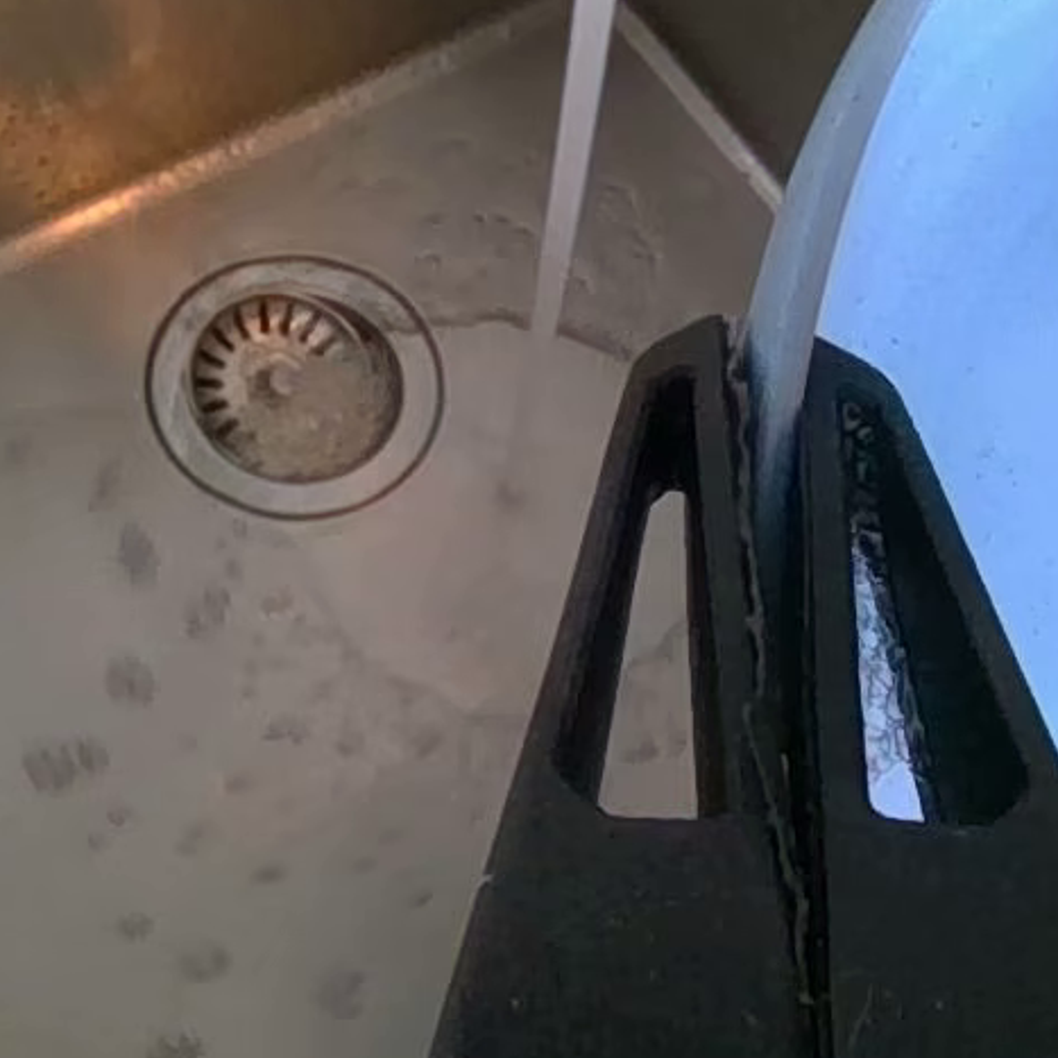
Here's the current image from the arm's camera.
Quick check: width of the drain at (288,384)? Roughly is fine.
approx. 11 centimetres
